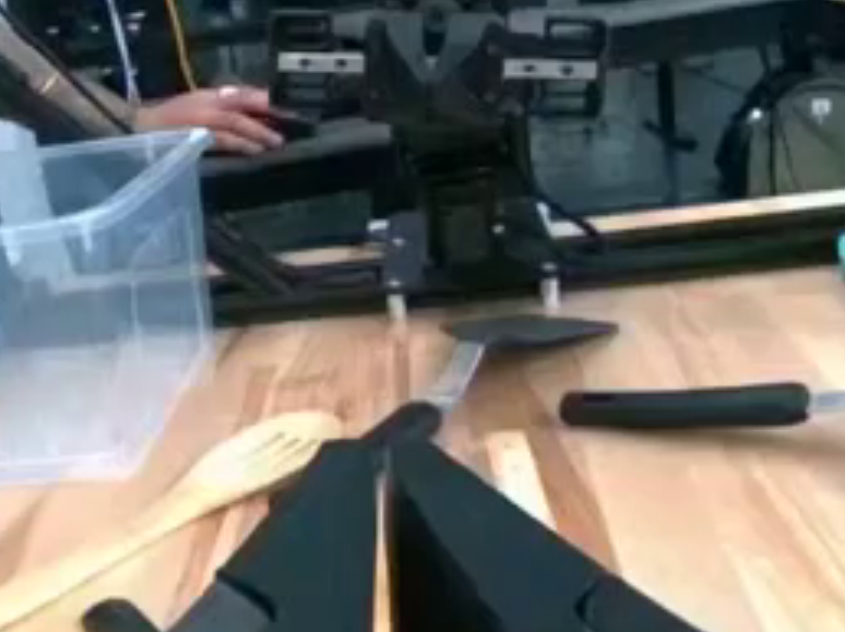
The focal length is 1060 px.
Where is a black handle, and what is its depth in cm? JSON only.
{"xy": [751, 404], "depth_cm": 50.7}
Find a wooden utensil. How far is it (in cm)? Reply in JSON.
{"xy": [273, 446], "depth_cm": 57.5}
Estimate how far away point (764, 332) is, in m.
0.635
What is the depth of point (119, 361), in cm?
55.5
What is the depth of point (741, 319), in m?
0.657
